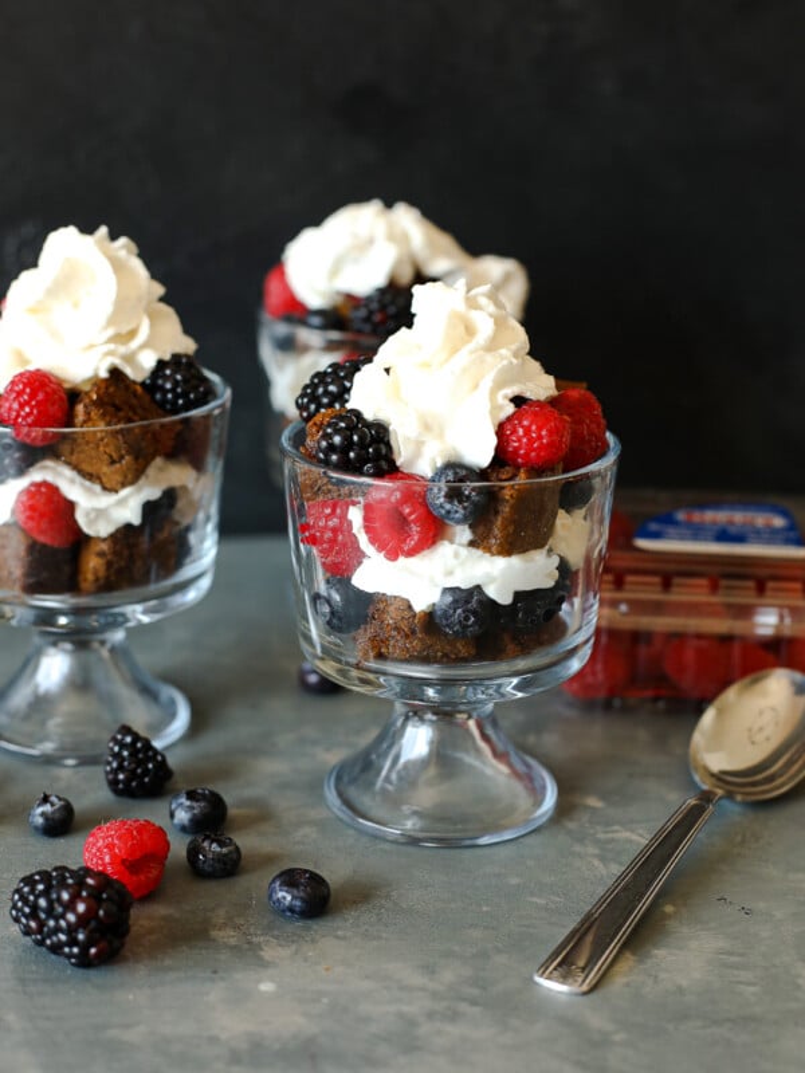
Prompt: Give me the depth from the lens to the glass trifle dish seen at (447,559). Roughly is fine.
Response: Seen from the camera, the glass trifle dish seen at (447,559) lies at a depth of 0.58 metres.

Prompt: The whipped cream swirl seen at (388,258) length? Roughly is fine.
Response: The longest measurement of the whipped cream swirl seen at (388,258) is around 0.08 metres.

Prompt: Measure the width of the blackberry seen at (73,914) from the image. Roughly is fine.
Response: The real-world width of the blackberry seen at (73,914) is close to 0.02 metres.

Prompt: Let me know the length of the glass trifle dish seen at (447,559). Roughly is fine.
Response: The true length of the glass trifle dish seen at (447,559), not its pixel size, is 0.15 metres.

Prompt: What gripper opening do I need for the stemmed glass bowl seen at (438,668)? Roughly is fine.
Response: The stemmed glass bowl seen at (438,668) has a width of 0.10 metres.

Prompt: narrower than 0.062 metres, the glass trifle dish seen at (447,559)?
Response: Nope.

